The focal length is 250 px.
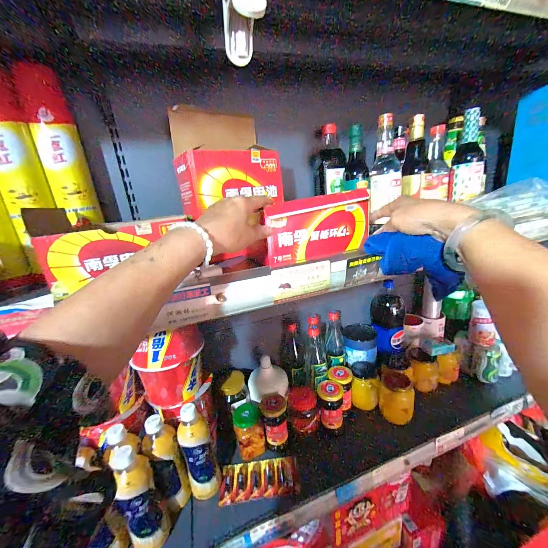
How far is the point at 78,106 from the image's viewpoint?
0.410 metres

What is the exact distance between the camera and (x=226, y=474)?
536mm

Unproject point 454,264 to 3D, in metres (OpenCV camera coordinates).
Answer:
(0.196, -0.010, 0.267)

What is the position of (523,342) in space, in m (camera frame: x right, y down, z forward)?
(0.195, 0.053, 0.193)

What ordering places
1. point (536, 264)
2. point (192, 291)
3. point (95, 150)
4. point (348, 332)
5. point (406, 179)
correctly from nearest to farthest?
point (536, 264) → point (192, 291) → point (95, 150) → point (406, 179) → point (348, 332)

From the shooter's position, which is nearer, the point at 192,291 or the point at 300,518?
the point at 192,291

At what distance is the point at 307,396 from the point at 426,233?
50.9 centimetres

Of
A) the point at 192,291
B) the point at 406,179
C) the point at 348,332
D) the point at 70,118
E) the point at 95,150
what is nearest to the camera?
the point at 192,291

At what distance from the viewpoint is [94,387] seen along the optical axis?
0.163 metres

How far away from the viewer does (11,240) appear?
42.8 cm

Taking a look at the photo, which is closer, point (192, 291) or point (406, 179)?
point (192, 291)

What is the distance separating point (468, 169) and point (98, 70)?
742 mm

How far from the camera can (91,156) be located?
0.448 meters

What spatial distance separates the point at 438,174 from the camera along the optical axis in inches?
23.07

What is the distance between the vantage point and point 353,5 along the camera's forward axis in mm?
454

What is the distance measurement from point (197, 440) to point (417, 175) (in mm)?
700

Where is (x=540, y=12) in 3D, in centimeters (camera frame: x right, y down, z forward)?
(37.3, -36.5, 34.4)

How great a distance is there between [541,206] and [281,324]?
1.992 ft

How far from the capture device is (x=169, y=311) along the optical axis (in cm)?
29.4

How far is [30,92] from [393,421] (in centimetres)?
96.3

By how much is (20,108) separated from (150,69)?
8.24 inches

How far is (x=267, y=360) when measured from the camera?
660 mm

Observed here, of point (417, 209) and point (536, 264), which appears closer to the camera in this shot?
point (536, 264)
